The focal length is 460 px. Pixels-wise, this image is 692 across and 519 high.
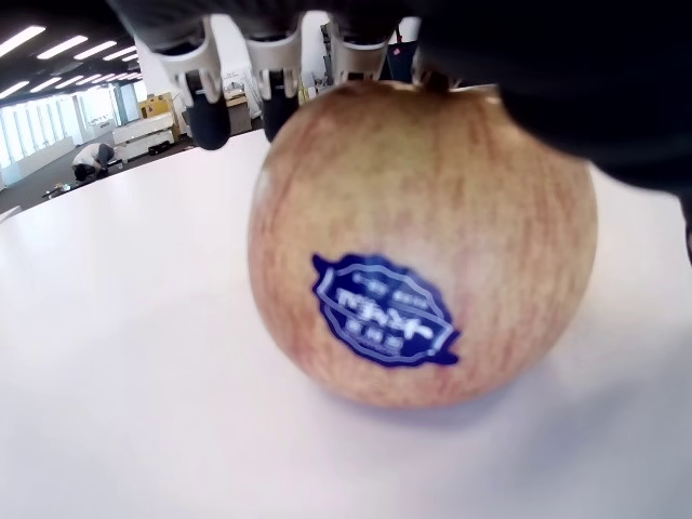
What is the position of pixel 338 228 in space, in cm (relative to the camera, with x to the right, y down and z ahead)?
(-0.1, -0.6, 8.8)

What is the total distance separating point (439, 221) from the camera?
0.083 metres

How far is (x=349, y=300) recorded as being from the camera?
0.089m

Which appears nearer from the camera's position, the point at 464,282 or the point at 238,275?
the point at 464,282

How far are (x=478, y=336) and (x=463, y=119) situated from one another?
44 millimetres

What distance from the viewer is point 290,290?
0.096 m

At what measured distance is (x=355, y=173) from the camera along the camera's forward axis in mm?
87

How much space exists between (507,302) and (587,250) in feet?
0.086

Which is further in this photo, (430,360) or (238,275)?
(238,275)

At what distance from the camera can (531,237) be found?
84 mm

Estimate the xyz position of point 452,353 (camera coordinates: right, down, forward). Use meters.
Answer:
(0.022, 0.019, 0.088)

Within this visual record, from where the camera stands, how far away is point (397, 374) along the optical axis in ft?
0.303

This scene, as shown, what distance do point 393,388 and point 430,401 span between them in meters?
0.010

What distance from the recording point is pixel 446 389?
9.4cm

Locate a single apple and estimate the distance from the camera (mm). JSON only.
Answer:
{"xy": [422, 242], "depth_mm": 83}

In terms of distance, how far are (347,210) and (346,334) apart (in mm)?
25

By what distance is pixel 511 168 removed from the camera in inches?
3.28
